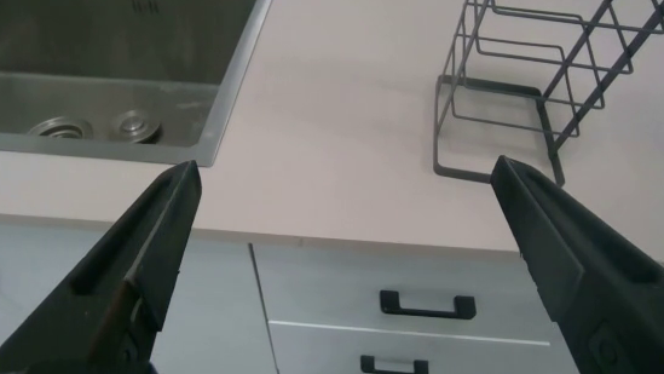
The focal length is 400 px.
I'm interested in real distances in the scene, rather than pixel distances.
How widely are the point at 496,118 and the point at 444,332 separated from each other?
0.896 ft

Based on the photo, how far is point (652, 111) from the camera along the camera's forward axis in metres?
0.426

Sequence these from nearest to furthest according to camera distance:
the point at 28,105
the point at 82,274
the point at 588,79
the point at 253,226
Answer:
the point at 82,274, the point at 253,226, the point at 588,79, the point at 28,105

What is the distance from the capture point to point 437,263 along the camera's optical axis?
1.141 ft

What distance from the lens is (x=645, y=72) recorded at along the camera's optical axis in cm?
46.5

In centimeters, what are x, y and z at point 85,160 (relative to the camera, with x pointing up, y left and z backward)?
(2.4, 22.3, -34.5)

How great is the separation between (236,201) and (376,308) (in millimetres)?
211

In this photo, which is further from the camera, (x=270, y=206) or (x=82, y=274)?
(x=270, y=206)

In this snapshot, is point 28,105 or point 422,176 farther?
point 28,105

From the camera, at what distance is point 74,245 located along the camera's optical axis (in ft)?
1.162

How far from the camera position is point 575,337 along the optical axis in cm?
8.8

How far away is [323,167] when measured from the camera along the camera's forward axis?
36.7 centimetres

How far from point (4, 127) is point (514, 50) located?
0.730 metres

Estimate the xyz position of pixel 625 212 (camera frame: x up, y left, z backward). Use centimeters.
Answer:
(-2.3, -26.2, -35.5)

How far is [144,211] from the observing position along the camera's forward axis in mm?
96

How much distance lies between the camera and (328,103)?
415mm

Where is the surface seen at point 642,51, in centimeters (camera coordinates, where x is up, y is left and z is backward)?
(16.6, -38.0, -49.1)

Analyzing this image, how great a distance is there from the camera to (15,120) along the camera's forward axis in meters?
0.595

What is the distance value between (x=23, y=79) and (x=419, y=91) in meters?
0.681

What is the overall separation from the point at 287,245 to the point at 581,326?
0.266 meters

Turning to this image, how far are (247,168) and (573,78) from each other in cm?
36.3

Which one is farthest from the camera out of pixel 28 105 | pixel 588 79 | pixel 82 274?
pixel 28 105

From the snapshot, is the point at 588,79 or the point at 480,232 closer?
the point at 480,232
